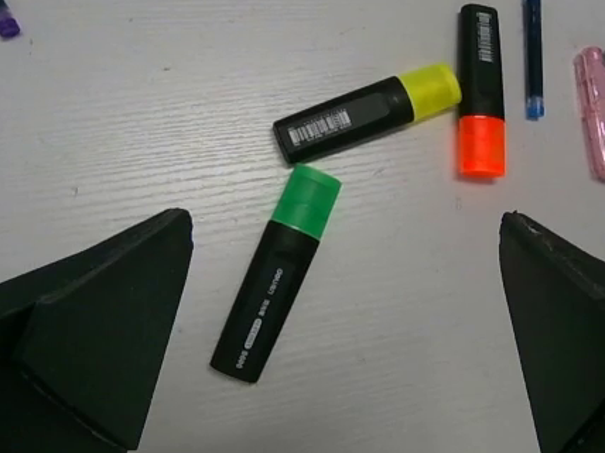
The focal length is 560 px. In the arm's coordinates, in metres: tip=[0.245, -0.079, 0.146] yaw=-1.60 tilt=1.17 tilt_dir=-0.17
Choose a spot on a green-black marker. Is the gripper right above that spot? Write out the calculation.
Green-black marker: at (293, 233)
Where the gripper would land: (274, 259)
Gap right in the picture ~ 0.009 m
Gap up in the picture ~ 0.012 m
Picture right, in the arm's axes = (cos(yaw), sin(yaw)) = (cos(-1.60), sin(-1.60)) = (-0.029, -1.000)
Picture up, in the arm's axes = (-sin(yaw), cos(yaw)) = (1.000, -0.029)
Move = gap right * picture right + gap up * picture up = 0.009 * (-0.029, -1.000) + 0.012 * (1.000, -0.029) = (0.012, -0.009) m
Target = tip + move = (0.245, -0.079) + (0.012, -0.009) = (0.257, -0.088) m
Length of the move = sqrt(0.012**2 + (-0.009)**2) = 0.015 m
Lined up (within 0.02 m)? 0.015 < 0.02, so yes
